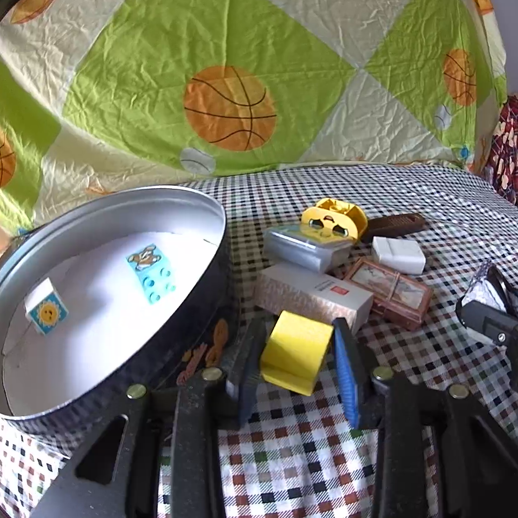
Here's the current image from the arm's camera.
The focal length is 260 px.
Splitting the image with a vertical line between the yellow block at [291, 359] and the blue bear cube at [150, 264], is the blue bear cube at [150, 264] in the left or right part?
Left.
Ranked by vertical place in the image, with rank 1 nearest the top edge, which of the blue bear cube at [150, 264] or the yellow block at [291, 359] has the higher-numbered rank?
The yellow block.
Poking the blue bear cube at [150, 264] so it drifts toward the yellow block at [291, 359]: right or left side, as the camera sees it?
Left.
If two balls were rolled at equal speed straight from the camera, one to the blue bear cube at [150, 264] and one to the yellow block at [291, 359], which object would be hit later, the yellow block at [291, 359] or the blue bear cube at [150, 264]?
The blue bear cube.
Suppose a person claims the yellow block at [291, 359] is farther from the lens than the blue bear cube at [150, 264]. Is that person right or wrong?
Wrong.
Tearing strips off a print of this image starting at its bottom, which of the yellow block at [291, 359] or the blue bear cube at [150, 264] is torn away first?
The yellow block.
